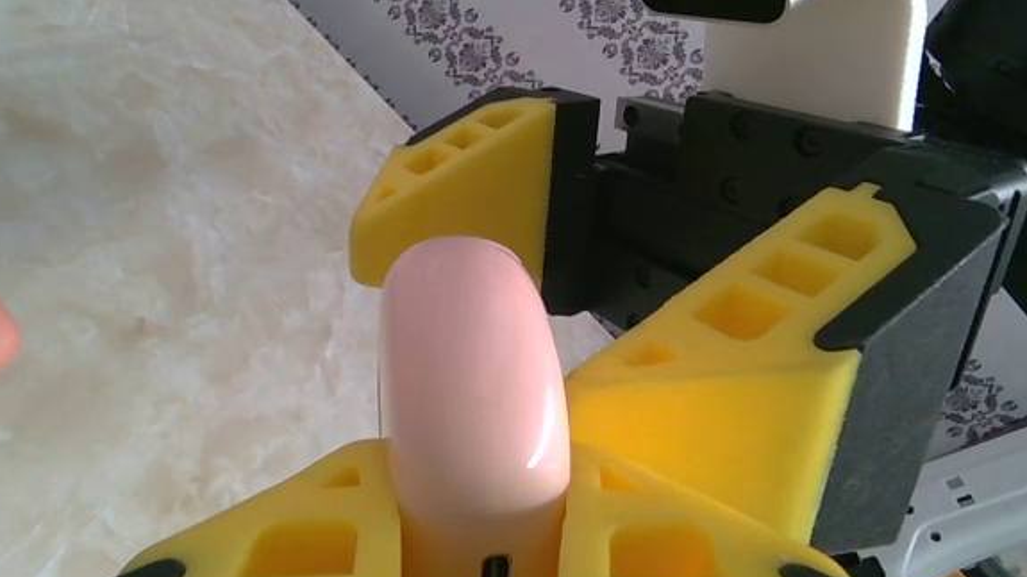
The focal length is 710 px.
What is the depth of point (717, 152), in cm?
16.3
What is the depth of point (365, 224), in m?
0.153
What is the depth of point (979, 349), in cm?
68.3
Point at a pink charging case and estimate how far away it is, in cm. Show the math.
Position in the image: (468, 404)
Edge pixels: (386, 436), (567, 423)
Size in the image = √((567 - 386)² + (436 - 423)²) = 181 px
Actual size ≈ 2.0 cm
Distance from the camera = focal length · actual size / size in the image = 710 · 2.0 / 181 = 7.8 cm
